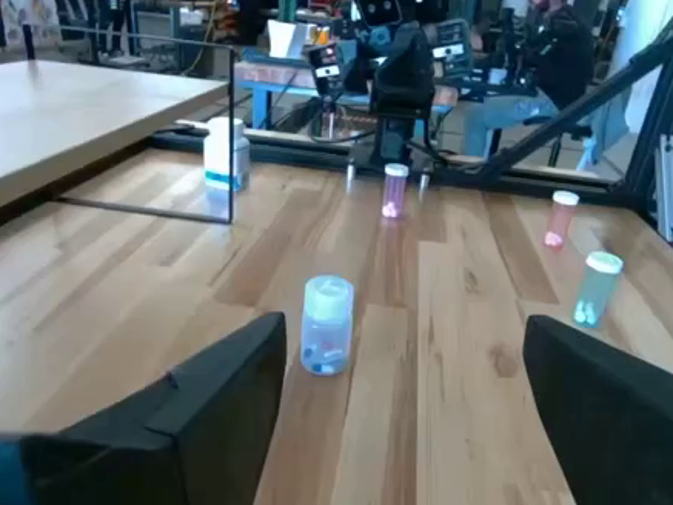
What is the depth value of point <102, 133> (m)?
0.295 m

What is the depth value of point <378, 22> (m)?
0.529 m

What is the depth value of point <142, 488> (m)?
0.051 m

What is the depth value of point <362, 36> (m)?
0.537 m

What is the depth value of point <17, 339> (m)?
0.353 m

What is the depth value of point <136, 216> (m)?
0.549 m

